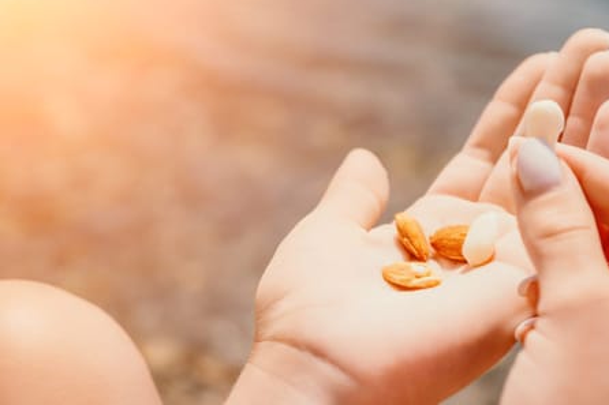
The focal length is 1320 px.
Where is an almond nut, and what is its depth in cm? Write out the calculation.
Position in the image: (410, 276)
Opposite edges: (381, 272), (440, 280)
Span in pixels = √((440 - 381)² + (280 - 272)²) = 60 px
Real span ≈ 2.1 cm
Depth = focal length × real span / span in pixels = 1320 × 2.1 / 60 = 46.2 cm
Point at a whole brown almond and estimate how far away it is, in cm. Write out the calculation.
Position in the image: (413, 236)
Opposite edges: (398, 213), (425, 259)
Span in pixels = √((425 - 398)² + (259 - 213)²) = 53 px
Real span ≈ 2.1 cm
Depth = focal length × real span / span in pixels = 1320 × 2.1 / 53 = 52.3 cm
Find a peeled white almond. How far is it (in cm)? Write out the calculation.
Position in the image: (482, 237)
Opposite edges: (470, 263), (494, 212)
Span in pixels = √((494 - 470)² + (263 - 212)²) = 56 px
Real span ≈ 2.1 cm
Depth = focal length × real span / span in pixels = 1320 × 2.1 / 56 = 49.5 cm
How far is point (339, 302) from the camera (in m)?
0.464
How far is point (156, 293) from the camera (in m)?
0.658
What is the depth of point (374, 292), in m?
0.471
